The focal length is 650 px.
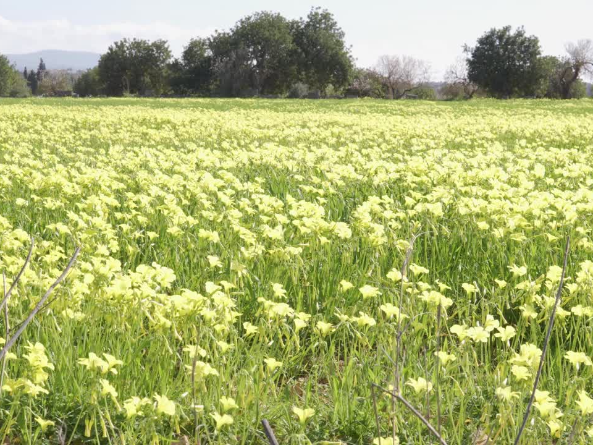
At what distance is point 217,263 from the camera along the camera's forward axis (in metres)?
3.56

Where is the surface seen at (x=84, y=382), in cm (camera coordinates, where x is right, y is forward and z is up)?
(-86, 259, -65)

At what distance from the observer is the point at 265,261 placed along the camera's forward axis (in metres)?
4.35

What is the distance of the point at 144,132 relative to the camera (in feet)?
49.3

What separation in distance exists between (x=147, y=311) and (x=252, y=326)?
1.50 ft

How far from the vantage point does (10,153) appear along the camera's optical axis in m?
10.6

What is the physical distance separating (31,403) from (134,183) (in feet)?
15.3

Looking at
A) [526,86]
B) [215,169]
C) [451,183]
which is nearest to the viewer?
[451,183]

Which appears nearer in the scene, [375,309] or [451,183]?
[375,309]

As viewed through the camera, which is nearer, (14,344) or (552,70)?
(14,344)

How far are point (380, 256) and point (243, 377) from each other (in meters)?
1.96

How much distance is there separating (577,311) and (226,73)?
249 ft

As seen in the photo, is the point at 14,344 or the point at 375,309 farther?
the point at 375,309

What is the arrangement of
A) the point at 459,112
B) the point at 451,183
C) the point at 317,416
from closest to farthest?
the point at 317,416 < the point at 451,183 < the point at 459,112

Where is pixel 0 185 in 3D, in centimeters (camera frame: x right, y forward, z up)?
(-286, 614, 36)

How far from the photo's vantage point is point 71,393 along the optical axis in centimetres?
254

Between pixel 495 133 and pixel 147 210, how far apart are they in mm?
12179

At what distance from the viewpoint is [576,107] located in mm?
35179

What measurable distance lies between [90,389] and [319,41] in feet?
260

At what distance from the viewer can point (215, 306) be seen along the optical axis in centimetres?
298

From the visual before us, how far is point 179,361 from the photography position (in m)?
3.01

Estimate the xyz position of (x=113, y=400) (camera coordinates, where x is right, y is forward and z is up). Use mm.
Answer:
(-596, 2096, -580)

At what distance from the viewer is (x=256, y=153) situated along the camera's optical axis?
943 cm
